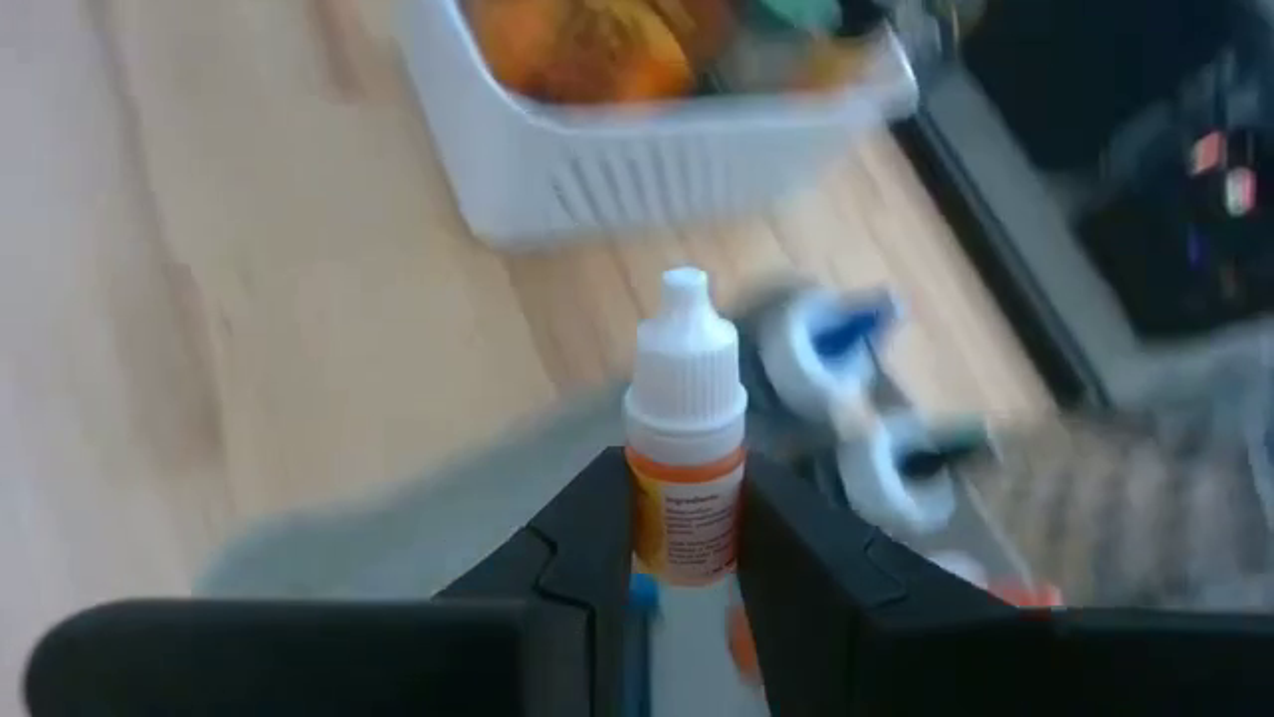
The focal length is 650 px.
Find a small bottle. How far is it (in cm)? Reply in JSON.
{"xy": [687, 397], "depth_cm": 8.6}
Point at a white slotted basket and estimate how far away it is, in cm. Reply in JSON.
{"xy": [560, 172], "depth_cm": 21.7}
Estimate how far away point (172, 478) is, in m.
0.19
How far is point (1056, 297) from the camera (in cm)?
37.6
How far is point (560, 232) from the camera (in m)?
0.26
